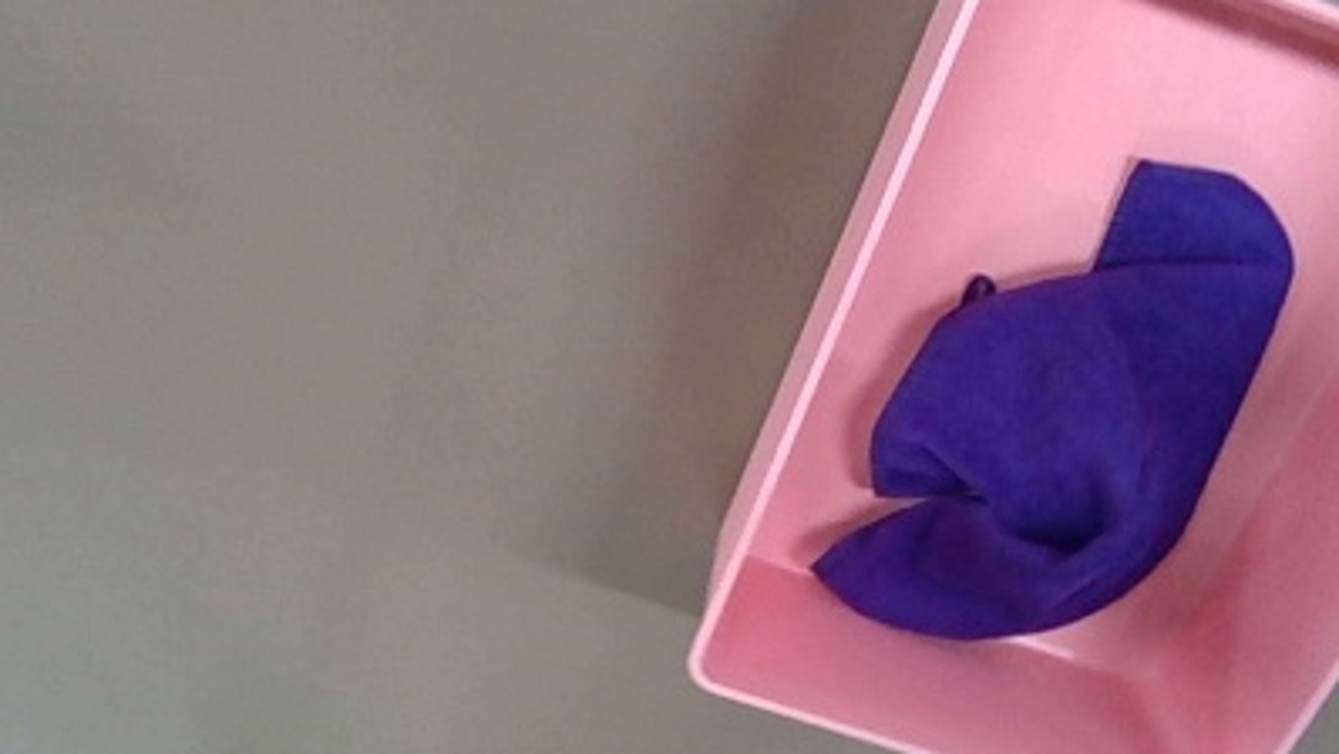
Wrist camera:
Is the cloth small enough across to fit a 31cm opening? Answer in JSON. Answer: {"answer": true}
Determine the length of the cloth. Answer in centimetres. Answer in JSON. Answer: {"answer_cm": 22.8}
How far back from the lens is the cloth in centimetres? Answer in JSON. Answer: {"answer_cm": 53.8}
